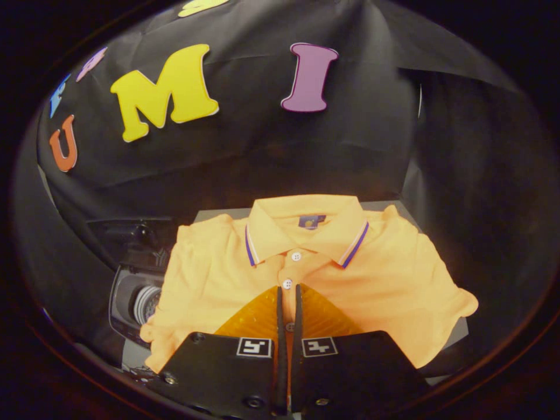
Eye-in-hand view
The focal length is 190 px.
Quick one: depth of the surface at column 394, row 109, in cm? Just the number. 40.7
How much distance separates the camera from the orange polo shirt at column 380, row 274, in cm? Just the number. 18.6
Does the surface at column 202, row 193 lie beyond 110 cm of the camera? Nope
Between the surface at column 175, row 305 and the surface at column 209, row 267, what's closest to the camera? surface at column 175, row 305
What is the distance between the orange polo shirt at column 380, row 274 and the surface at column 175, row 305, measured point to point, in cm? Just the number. 25.2
